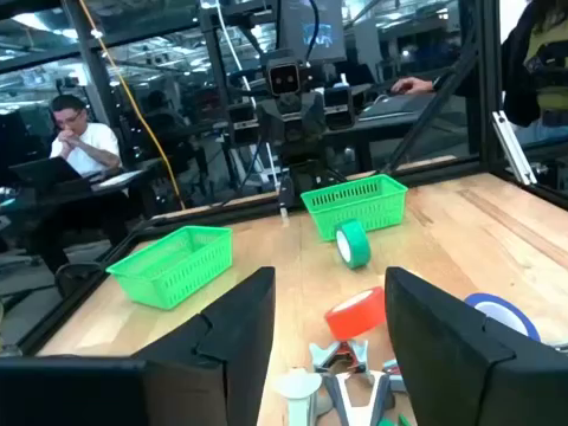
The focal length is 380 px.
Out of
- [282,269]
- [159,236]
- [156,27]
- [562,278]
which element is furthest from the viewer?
[156,27]

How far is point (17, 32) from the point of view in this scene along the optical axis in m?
2.931

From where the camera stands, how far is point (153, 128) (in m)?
3.002

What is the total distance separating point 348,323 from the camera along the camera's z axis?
34.8 cm

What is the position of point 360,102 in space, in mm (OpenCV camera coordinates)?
(119, -173, 597)

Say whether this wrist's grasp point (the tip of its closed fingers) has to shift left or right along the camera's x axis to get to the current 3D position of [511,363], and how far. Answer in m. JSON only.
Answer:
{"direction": "right", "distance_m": 0.022}

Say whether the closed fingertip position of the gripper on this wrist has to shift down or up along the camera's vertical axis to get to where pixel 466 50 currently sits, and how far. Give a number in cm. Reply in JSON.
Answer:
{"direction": "up", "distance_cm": 32.2}

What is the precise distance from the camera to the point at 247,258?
2.032 feet

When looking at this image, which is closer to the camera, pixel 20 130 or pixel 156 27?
pixel 156 27

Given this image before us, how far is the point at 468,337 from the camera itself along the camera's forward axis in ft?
0.212

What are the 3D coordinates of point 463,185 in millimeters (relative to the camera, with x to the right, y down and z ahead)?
(344, -53, 726)

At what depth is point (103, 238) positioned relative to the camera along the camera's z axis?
8.453ft

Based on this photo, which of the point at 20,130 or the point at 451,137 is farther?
the point at 20,130

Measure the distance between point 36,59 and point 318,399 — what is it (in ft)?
11.589

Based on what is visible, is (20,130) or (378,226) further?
(20,130)

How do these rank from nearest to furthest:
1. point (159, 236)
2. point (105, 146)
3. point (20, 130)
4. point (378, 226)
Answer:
point (378, 226) → point (159, 236) → point (105, 146) → point (20, 130)

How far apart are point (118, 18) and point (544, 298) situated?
3221 millimetres

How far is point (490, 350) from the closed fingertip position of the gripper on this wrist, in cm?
5.3

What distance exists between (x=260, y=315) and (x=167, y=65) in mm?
3114

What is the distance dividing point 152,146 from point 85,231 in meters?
0.800

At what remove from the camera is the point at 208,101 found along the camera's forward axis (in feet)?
9.701

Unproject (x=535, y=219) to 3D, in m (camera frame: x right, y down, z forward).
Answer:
(0.356, 0.009, 0.530)

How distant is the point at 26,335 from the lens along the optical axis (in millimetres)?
494

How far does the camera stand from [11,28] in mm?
2930

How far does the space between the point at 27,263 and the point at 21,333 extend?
3246mm

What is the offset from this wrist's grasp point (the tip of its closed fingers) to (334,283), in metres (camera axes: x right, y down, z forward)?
(0.051, 0.070, 0.378)

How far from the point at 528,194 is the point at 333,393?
1.677 feet
